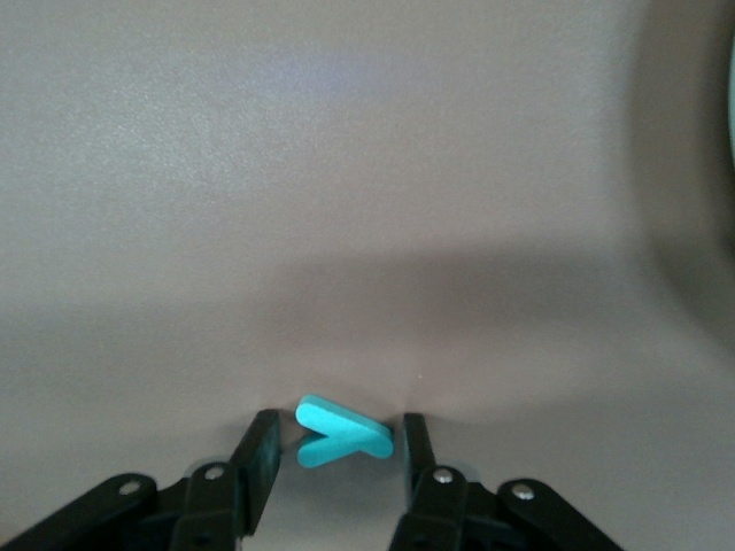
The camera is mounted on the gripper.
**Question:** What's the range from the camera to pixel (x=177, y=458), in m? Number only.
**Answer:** 0.159

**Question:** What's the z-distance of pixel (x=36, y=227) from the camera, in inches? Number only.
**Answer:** 5.8

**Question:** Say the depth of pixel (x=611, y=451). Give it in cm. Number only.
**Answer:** 15.4

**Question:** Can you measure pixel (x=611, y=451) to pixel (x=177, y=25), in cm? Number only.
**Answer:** 20.1

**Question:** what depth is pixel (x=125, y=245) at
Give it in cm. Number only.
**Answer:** 14.7

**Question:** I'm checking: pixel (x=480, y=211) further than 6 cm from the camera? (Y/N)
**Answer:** Y

